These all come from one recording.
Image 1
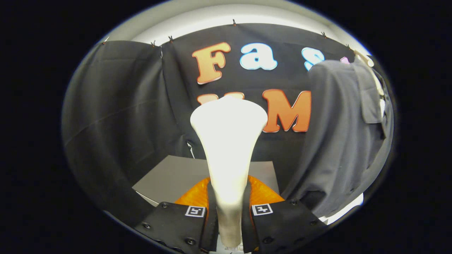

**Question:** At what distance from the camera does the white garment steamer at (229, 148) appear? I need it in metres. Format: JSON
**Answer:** {"answer_m": 0.106}

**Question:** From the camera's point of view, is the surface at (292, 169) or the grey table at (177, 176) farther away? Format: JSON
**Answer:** {"answer": "surface at (292, 169)"}

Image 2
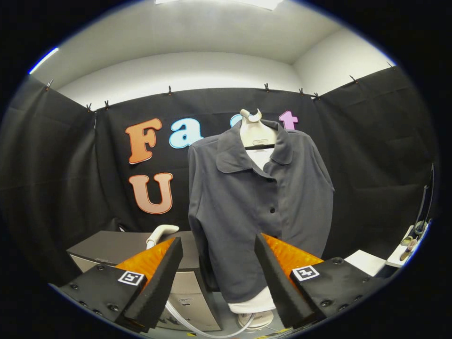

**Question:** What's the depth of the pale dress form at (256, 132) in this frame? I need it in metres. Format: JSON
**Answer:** {"answer_m": 0.469}

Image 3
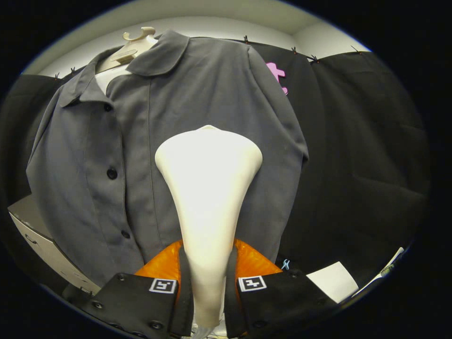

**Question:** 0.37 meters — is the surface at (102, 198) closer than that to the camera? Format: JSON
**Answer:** {"answer": true}

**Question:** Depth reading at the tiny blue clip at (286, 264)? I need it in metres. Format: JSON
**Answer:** {"answer_m": 1.060}

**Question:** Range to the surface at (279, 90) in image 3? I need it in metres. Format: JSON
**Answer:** {"answer_m": 0.155}

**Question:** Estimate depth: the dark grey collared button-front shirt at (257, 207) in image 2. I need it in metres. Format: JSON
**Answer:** {"answer_m": 0.412}

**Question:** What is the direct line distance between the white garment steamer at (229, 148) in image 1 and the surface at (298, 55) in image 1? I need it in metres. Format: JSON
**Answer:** {"answer_m": 0.902}

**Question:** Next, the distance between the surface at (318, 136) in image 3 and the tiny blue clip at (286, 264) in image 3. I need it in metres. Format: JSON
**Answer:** {"answer_m": 1.223}

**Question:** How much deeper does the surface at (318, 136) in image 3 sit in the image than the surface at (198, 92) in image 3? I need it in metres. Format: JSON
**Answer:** {"answer_m": 0.700}

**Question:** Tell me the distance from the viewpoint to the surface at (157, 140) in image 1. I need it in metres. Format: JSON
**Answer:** {"answer_m": 0.776}

